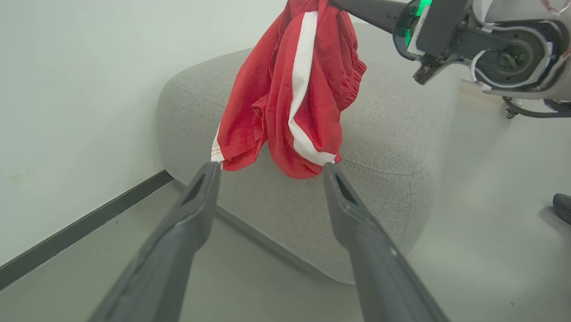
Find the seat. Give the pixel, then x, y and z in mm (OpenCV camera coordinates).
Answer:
(394, 133), at (172, -43, 419)

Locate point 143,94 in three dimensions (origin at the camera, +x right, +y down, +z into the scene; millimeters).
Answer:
(-320, -151, 559)

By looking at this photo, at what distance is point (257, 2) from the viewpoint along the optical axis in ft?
2.45

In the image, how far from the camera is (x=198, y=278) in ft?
1.74

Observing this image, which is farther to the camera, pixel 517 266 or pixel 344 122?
pixel 517 266

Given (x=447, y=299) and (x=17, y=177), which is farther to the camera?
(x=447, y=299)

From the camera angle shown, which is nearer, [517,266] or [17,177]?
[17,177]

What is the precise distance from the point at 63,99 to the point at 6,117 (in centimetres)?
8.8

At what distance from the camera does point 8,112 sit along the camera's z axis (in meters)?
0.36

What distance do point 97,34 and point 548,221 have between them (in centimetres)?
126.0

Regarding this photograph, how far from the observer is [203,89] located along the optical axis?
1.599 ft

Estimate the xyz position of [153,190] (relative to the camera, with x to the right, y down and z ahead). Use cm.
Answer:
(-36.7, 8.2, 69.5)

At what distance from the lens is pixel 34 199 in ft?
1.46

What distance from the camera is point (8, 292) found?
439mm

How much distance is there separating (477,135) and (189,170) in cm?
123.9

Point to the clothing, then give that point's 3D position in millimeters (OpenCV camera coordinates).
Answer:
[294,92], at (10, -70, 263)

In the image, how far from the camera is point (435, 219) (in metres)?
0.75

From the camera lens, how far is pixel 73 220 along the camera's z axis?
53.0 cm

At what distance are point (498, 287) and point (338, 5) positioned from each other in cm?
71.5
